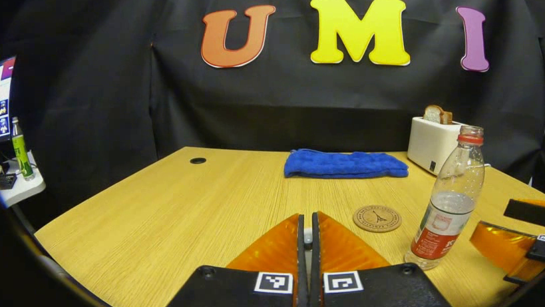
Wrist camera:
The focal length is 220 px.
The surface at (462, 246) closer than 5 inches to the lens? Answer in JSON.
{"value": false}
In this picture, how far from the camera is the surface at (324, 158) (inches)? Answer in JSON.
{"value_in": 23.6}
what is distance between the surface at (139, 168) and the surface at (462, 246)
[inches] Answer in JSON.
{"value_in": 40.1}
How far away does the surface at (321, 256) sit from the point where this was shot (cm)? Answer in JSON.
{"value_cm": 9.9}
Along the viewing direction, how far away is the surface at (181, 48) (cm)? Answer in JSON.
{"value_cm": 72.8}
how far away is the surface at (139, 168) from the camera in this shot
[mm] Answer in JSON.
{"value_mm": 769}
